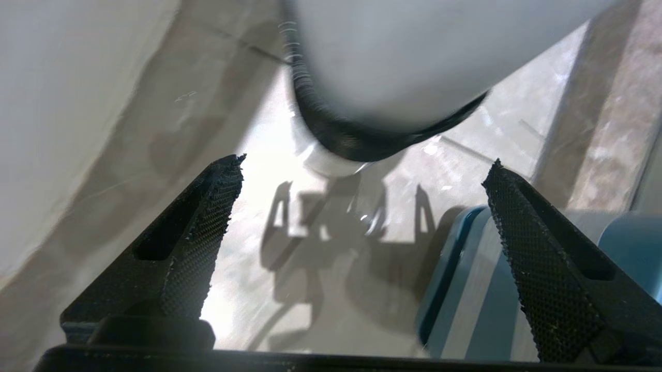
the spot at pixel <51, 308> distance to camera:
22 centimetres
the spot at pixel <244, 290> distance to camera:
24 centimetres
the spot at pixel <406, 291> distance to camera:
25 centimetres
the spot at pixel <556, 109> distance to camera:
27 centimetres
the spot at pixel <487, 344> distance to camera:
13 centimetres
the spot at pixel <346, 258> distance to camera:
25 centimetres
